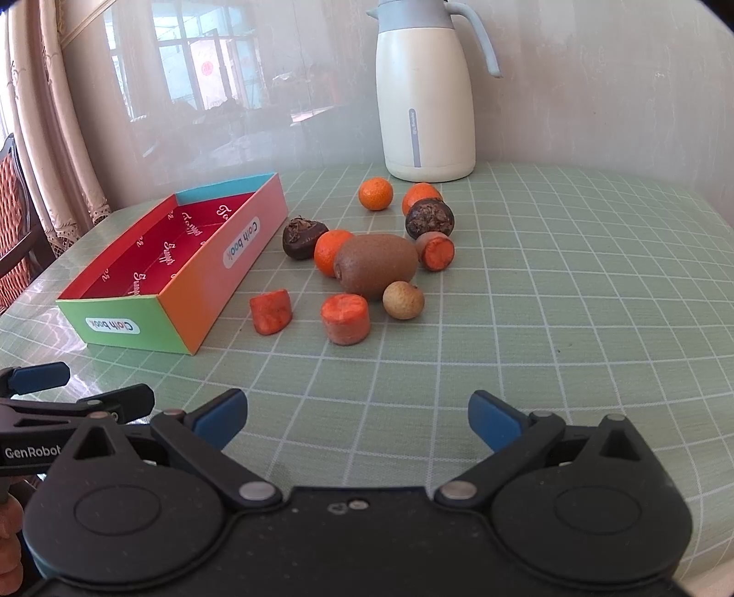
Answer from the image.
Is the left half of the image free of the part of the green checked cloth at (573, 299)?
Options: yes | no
yes
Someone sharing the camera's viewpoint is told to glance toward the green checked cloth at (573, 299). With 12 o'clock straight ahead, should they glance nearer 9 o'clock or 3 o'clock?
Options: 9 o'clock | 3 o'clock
3 o'clock
